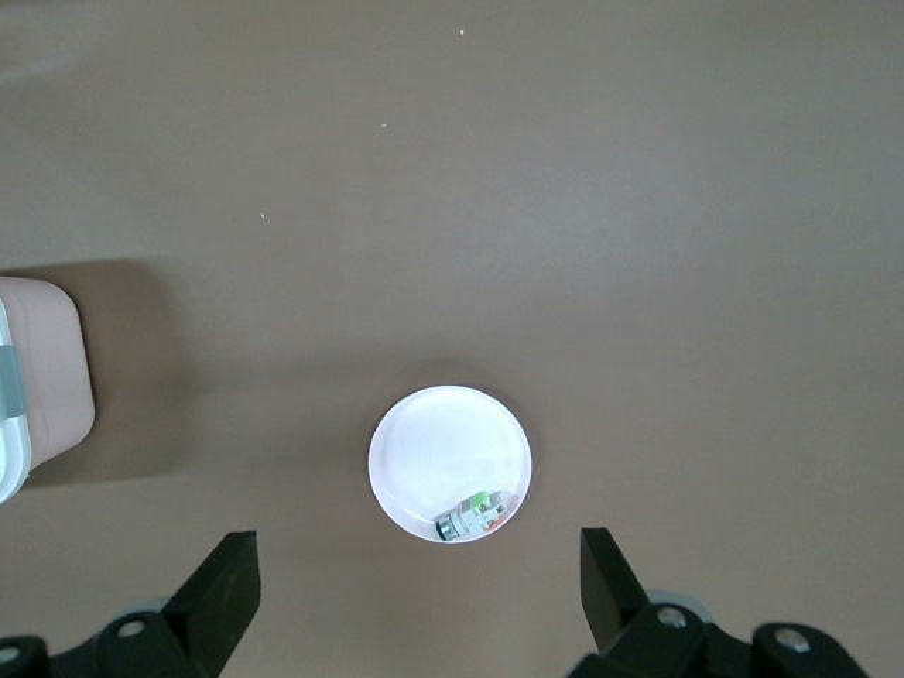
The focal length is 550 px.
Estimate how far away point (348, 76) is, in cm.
58.7
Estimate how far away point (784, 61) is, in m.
0.571
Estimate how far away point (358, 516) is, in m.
0.644
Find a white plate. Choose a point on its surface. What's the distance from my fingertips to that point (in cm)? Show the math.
Where the fingertips would meet: at (419, 540), depth ≈ 16.4 cm
White plate: at (449, 444), depth ≈ 62.5 cm
Ahead = object depth − fingertip depth = 62.5 − 16.4 = 46.1 cm
Right of the fingertips ≈ 0.4 cm
Down from the fingertips ≈ 5.8 cm
Distance = √(ahead² + right² + down²) = √(46.1² + 0.4² + 5.8²) = 46.5 cm
